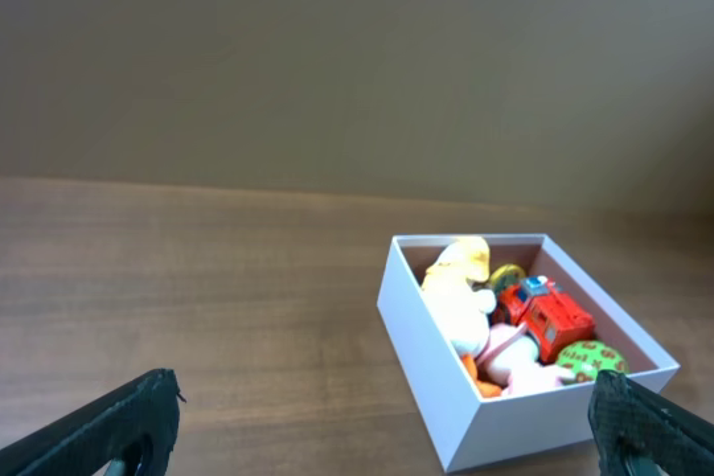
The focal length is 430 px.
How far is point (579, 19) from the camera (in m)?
0.598
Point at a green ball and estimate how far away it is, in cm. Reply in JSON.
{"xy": [587, 356], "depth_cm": 36.9}
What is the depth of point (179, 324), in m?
0.401
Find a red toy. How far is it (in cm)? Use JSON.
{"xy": [534, 303], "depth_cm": 42.2}
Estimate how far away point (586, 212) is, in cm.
79.1
